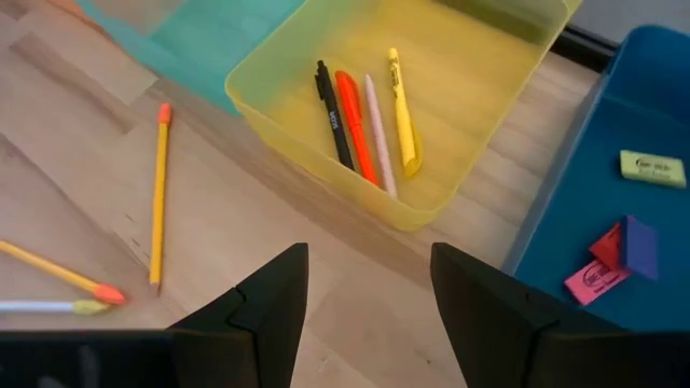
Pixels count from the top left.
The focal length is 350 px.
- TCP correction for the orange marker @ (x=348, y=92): Left by 0.7 cm, up by 3.1 cm.
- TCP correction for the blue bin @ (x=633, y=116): Right by 24.7 cm, up by 1.2 cm.
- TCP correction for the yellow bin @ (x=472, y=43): Right by 11.9 cm, up by 7.6 cm.
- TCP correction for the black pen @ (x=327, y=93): Left by 2.7 cm, up by 3.0 cm.
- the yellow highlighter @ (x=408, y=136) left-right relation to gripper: Right.
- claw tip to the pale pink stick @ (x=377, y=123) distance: 22.0 cm.
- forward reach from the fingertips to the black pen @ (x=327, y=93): 24.3 cm.
